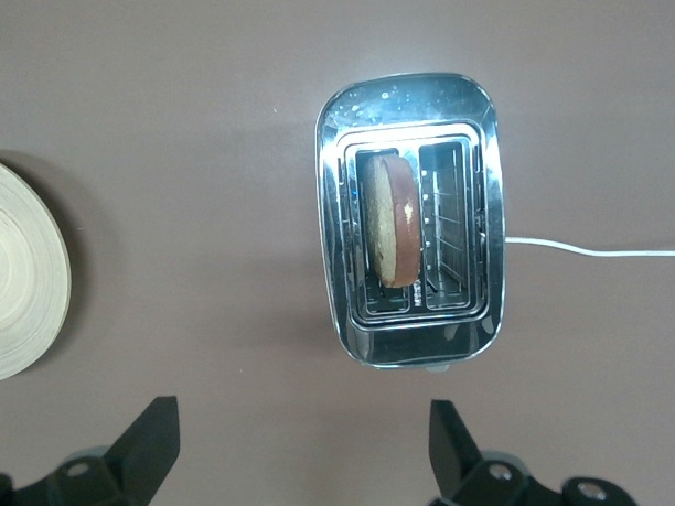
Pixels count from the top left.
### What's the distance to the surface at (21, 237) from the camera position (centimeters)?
53.8 centimeters.

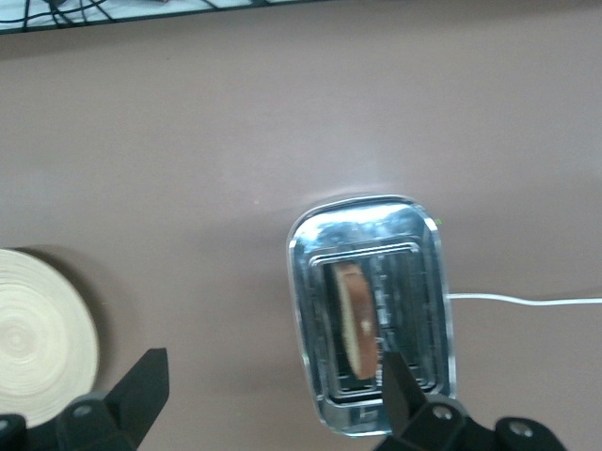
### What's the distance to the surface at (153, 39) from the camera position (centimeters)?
53.0 centimeters.

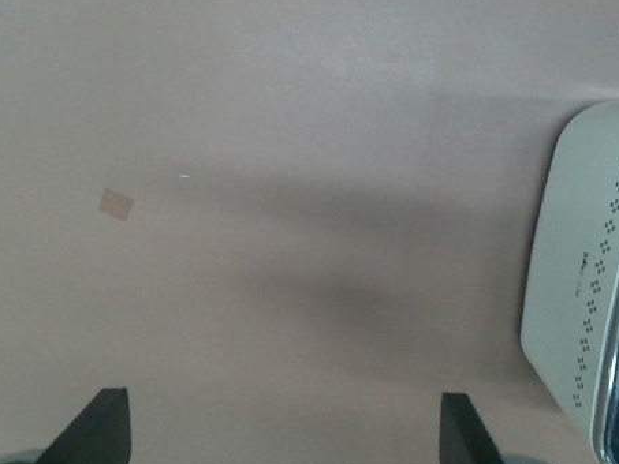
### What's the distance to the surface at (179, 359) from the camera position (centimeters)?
53.2 centimeters.

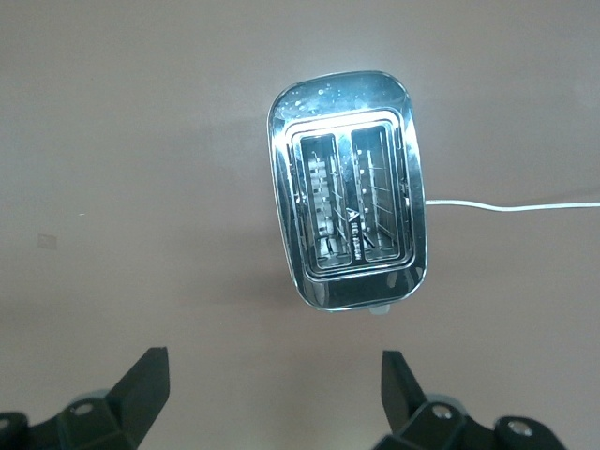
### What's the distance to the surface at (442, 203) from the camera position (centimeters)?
56.4 centimeters.

